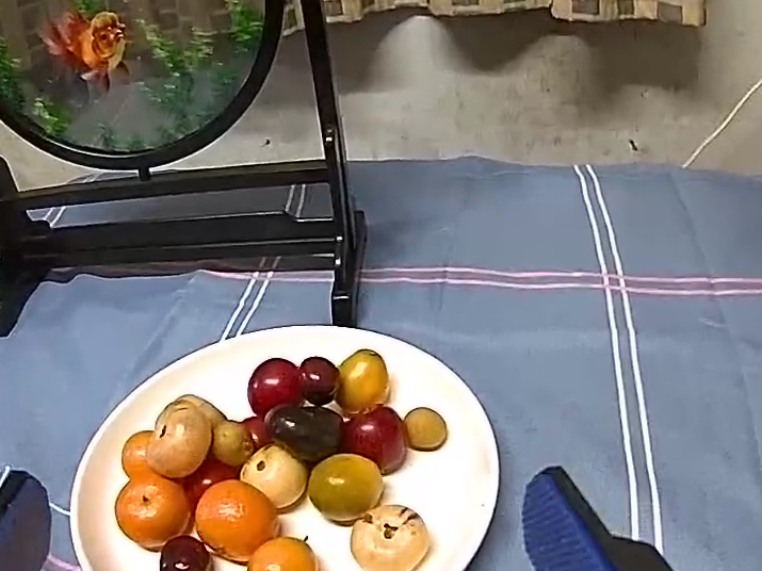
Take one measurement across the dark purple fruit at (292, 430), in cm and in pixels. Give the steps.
Real span ≈ 4.3 cm
Endpoints: (267, 426), (340, 440)
Span in the image = √((340 - 267)² + (440 - 426)²) = 74 px
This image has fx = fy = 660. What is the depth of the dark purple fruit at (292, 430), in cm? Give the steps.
Distance = focal length × real span / span in the image = 660 × 4.3 / 74 = 38.4 cm
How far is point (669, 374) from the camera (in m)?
0.392
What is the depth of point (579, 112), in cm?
104.5
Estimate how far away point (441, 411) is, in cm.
40.6
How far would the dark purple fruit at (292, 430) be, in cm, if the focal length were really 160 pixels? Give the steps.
Distance = focal length × real span / span in the image = 160 × 4.3 / 74 = 9.3 cm
